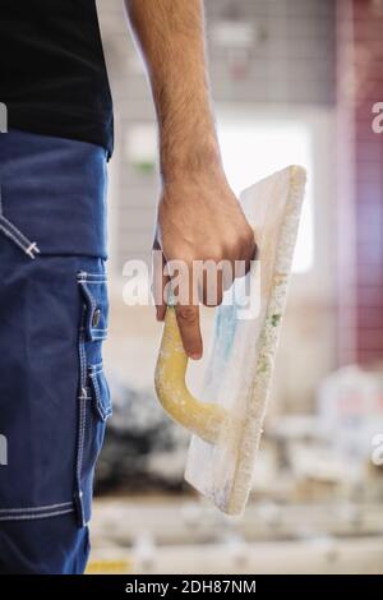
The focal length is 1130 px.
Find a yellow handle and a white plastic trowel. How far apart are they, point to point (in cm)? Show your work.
Yellow handle: at (179, 390), depth ≈ 91.8 cm
White plastic trowel: at (236, 352), depth ≈ 92.4 cm
Offset in the image plane ≈ 5.6 cm
Depth offset = 92.4 − 91.8 = 0.6 cm
Total distance = √(offset in the image plane² + depth offset²) = √(5.6² + 0.6²) = 5.6 cm
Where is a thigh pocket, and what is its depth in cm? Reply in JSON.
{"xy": [91, 386], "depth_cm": 87.1}
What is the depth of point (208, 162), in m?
0.888
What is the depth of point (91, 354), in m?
0.878
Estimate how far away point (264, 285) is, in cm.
85.6
